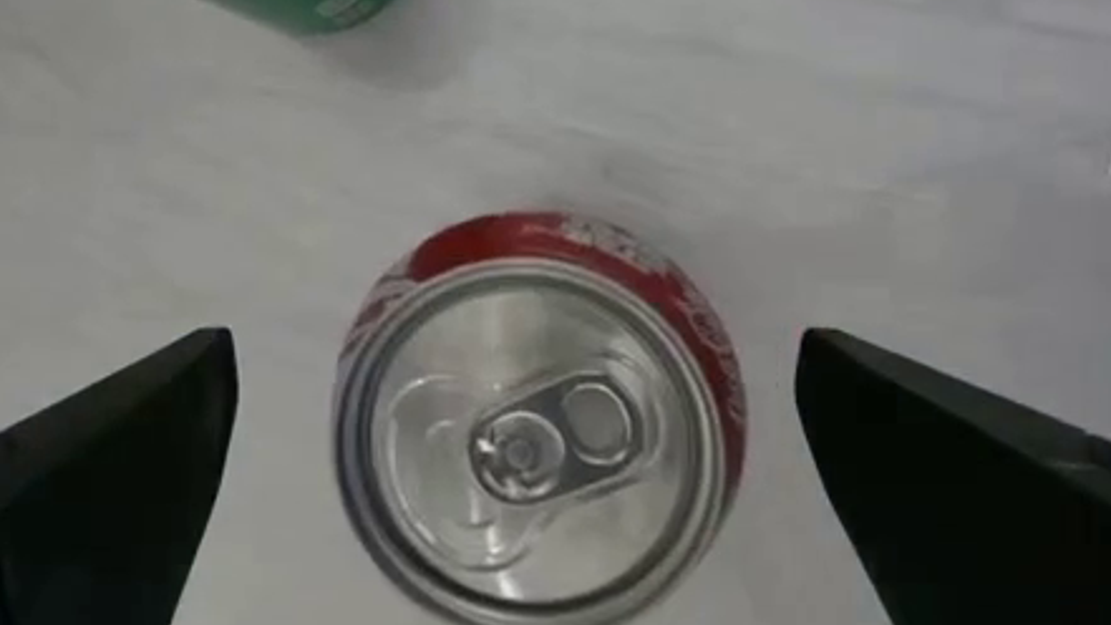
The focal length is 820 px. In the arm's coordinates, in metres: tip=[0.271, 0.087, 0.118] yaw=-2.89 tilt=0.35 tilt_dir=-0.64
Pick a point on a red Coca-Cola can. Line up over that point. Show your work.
Red Coca-Cola can: at (535, 439)
Going straight down, the gripper lands at: (539, 357)
Offset right in the image ≈ -0.001 m
Offset up in the image ≈ -0.012 m
Image right, in the arm's axes = (cos(yaw), sin(yaw)) = (cos(-2.89), sin(-2.89)) = (-0.969, -0.249)
Image up, in the arm's axes = (-sin(yaw), cos(yaw)) = (0.249, -0.969)
Move = offset right · image right + offset up · image up = -0.001 · (-0.969, -0.249) + (-0.012) · (0.249, -0.969) = (-0.002, 0.012) m
Goal = tip + move = (0.271, 0.087) + (-0.002, 0.012) = (0.269, 0.099) m
Length of the move = √((-0.002)² + 0.012²) = 0.012 m
Already lined up (within 0.02 m)? 0.012 < 0.02, so yes
